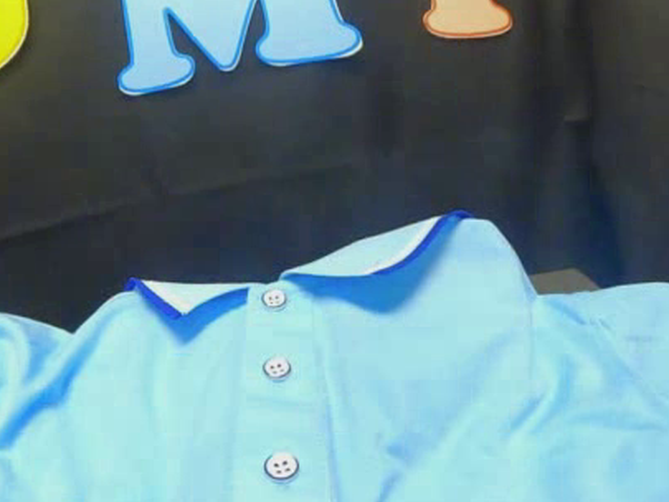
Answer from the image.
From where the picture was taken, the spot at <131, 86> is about 28.6 inches away.
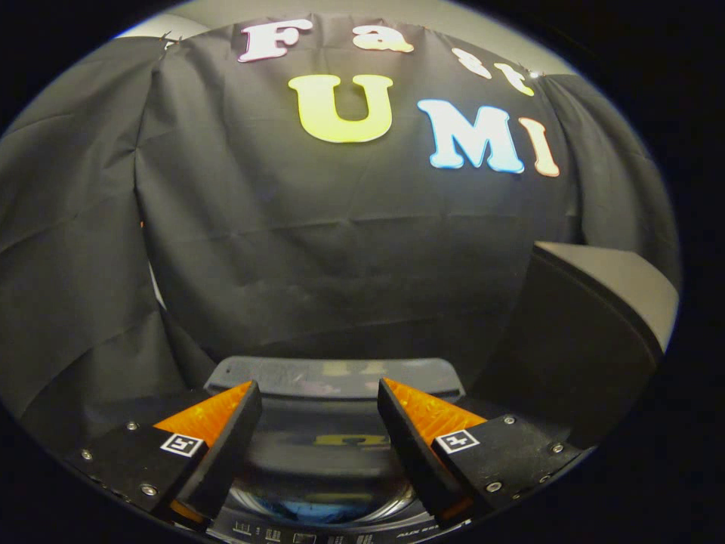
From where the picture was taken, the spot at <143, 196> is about 13.4 inches away.
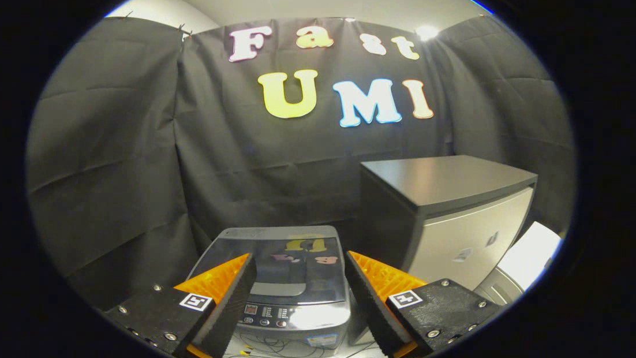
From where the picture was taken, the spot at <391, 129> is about 33.1 inches away.
